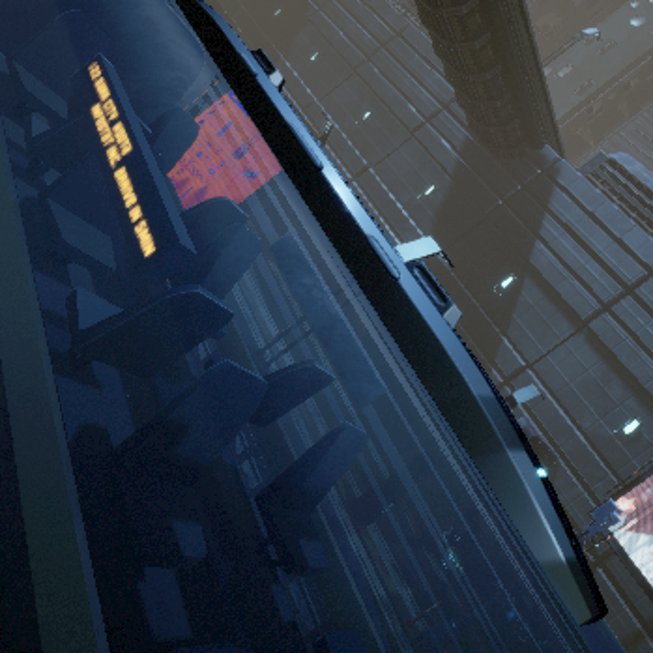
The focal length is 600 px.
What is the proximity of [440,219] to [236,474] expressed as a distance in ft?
67.4

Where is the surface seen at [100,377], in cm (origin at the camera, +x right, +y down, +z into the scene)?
(-146, 32, 425)

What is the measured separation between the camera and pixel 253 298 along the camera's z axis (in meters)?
20.6

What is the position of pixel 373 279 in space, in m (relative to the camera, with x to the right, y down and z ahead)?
(0.28, -0.26, 3.31)

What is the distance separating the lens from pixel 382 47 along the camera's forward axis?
2936cm

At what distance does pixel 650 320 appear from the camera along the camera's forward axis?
17.8m

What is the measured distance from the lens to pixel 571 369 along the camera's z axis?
1875 centimetres

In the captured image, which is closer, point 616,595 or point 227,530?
point 227,530

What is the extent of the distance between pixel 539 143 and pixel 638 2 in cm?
2519

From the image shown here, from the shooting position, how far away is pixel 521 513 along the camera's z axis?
2469 millimetres

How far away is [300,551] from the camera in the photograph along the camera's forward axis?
381 centimetres

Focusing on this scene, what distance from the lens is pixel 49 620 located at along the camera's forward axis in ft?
7.94

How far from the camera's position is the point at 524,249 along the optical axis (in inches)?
827

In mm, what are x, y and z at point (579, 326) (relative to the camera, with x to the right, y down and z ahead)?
(8551, -12, 19153)

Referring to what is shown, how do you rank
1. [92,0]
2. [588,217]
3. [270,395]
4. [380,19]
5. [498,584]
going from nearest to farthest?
[270,395] < [92,0] < [498,584] < [588,217] < [380,19]

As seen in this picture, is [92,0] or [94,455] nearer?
[94,455]

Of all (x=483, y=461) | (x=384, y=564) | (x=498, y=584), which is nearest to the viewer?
(x=483, y=461)

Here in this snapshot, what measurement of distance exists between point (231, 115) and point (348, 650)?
108 ft

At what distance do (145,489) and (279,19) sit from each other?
120 feet

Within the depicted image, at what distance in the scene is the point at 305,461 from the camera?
3.86m

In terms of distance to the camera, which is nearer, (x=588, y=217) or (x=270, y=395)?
(x=270, y=395)

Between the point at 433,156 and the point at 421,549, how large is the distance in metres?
15.6

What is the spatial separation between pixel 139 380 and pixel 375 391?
67.8 inches
